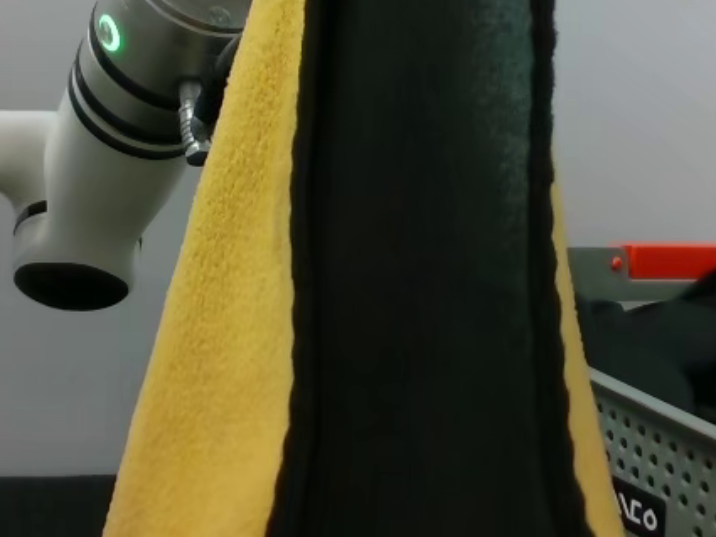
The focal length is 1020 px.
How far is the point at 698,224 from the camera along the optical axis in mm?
789

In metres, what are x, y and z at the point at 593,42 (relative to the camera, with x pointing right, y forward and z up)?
(0.173, 0.738, 0.166)

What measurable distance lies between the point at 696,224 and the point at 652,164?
0.063 m

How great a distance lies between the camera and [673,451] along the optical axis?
1.443 ft

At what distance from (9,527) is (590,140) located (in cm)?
47.2

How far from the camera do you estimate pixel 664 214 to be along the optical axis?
78.0cm

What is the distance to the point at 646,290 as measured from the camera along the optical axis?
26.66 inches

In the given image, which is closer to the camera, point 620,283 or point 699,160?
point 620,283

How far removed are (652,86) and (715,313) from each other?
0.875 ft

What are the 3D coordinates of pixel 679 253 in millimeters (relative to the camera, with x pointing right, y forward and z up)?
(218, 685, 10)

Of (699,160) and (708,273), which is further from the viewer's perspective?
(699,160)

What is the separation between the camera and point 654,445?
1.474ft

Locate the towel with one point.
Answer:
(406,239)

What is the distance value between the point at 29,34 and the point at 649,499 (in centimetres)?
46.6

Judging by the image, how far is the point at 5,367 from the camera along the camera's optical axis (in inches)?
27.51

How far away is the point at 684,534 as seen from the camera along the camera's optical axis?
1.433 ft

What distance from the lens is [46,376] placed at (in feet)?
2.316
